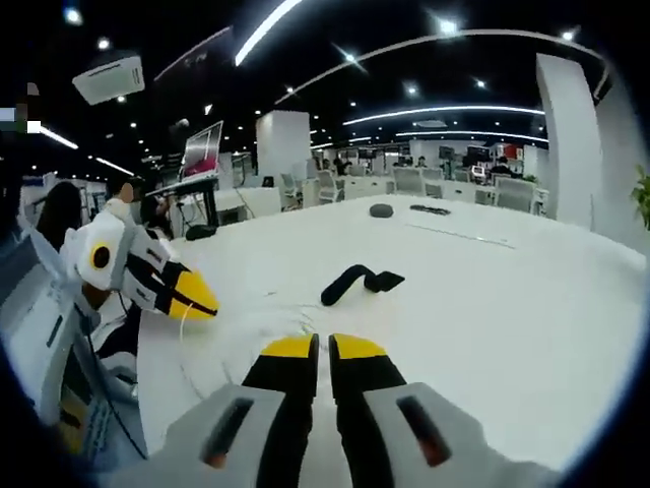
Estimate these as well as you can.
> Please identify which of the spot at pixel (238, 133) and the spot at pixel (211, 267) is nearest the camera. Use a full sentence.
Of the spot at pixel (238, 133) and the spot at pixel (211, 267), the lower depth value goes to the spot at pixel (211, 267).
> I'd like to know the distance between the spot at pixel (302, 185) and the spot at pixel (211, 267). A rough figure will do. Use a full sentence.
The segment joining the spot at pixel (302, 185) and the spot at pixel (211, 267) has a length of 4.0 metres.
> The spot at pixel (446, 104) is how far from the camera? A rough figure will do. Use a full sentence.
The z-distance from the camera to the spot at pixel (446, 104) is 3.6 metres.
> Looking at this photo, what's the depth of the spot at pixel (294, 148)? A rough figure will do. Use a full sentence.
The estimated depth of the spot at pixel (294, 148) from the camera is 4.6 metres.
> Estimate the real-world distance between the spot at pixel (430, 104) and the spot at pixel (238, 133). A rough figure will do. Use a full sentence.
The segment joining the spot at pixel (430, 104) and the spot at pixel (238, 133) has a length of 5.0 metres.
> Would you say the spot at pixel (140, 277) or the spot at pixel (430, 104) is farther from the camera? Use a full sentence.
Between the spot at pixel (140, 277) and the spot at pixel (430, 104), the more distant from the lens is the spot at pixel (430, 104).
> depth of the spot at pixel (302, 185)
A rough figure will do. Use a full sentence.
As far as I can tell, the spot at pixel (302, 185) is 4.1 metres from the camera.
